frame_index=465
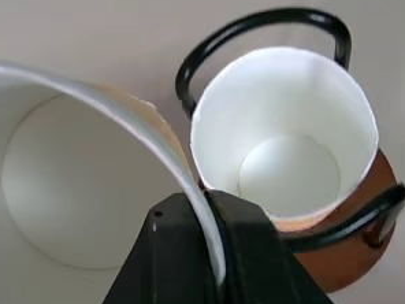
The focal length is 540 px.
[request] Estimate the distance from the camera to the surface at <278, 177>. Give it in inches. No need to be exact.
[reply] About 11 inches
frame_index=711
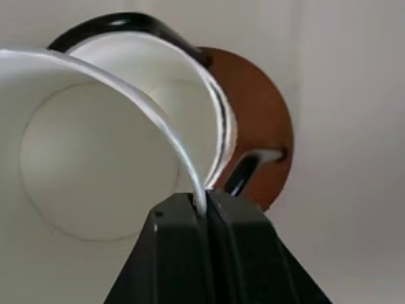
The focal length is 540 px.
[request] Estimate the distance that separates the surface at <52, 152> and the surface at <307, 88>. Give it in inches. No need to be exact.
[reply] About 6 inches
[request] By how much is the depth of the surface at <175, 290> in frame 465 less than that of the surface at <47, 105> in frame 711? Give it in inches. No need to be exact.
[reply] 4 inches
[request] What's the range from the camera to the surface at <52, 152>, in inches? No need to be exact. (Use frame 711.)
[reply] About 7 inches
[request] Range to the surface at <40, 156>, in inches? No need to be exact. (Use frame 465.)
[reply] About 6 inches
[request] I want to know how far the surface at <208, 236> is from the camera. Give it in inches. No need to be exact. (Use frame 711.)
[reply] About 3 inches
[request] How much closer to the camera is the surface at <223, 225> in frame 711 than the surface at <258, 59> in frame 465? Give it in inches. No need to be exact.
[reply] 6 inches
